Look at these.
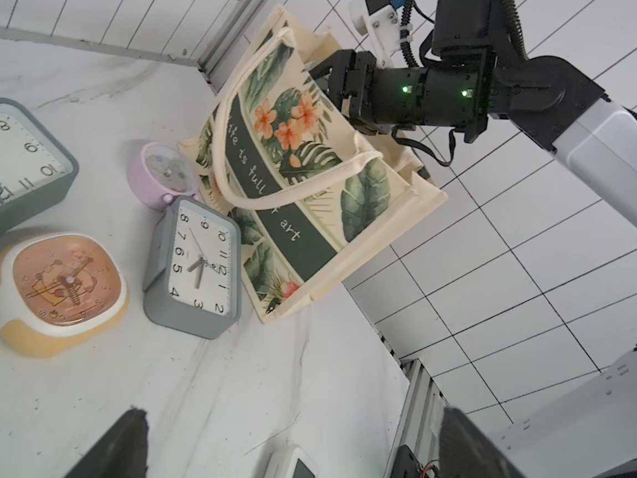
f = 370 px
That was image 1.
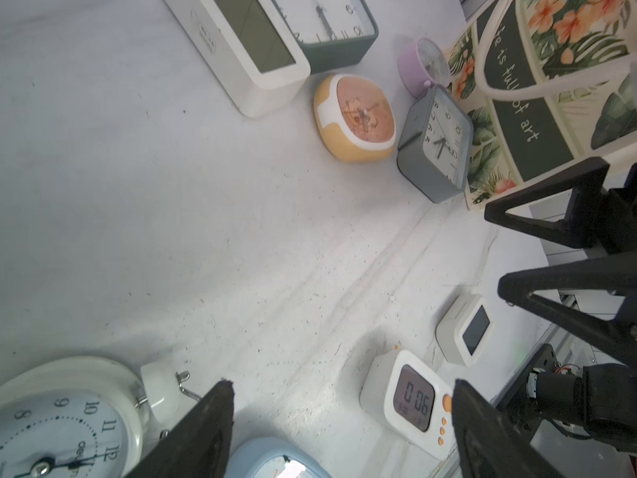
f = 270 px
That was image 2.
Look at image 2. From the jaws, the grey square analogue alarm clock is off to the right as seen in the photo.
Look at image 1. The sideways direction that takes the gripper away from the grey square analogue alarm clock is right.
